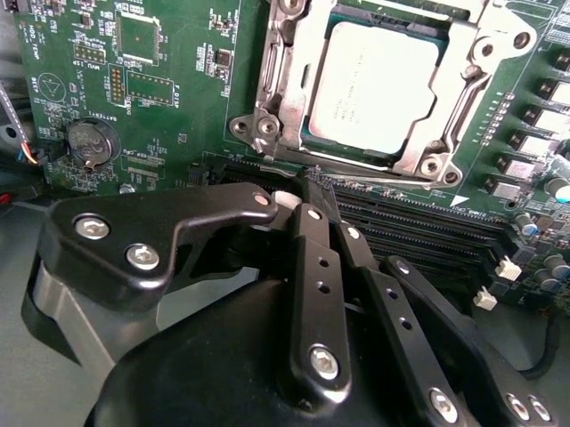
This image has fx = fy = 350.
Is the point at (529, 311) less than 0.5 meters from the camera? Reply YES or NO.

YES

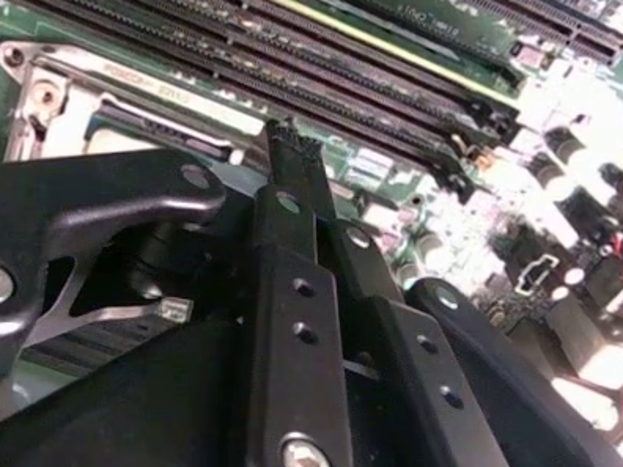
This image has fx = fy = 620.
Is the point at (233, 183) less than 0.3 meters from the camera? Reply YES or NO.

YES

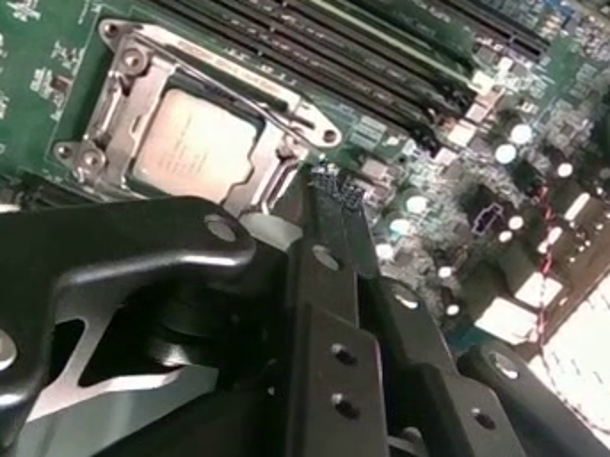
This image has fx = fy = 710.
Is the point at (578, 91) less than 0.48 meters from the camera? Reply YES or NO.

YES

